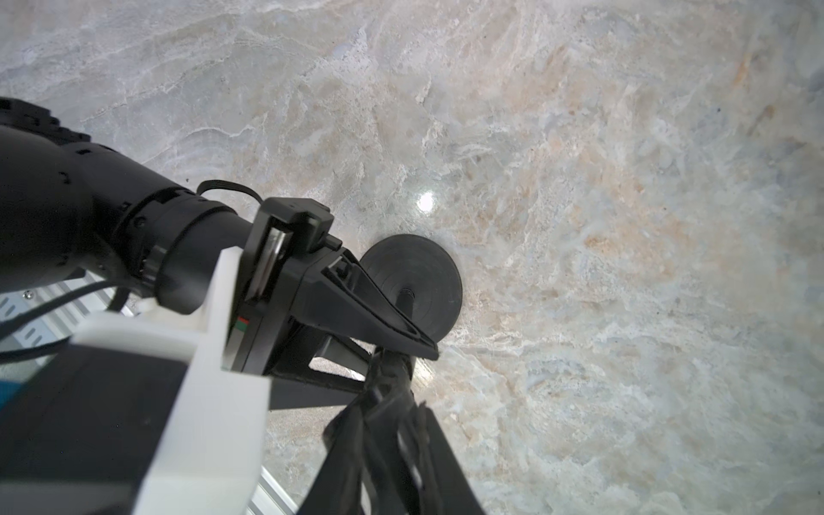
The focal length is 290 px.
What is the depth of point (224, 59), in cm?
29.2
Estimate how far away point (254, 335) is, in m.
0.128
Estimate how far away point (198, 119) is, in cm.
29.9
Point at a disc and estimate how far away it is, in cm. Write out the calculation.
Location: (407, 263)
Edges: (381, 240), (458, 314)
Span in the image = sqrt((458 - 381)^2 + (314 - 240)^2) = 107 px
Physical span ≈ 10.6 cm
Distance from the camera = focal length * physical span / span in the image = 290 * 10.6 / 107 = 28.7 cm
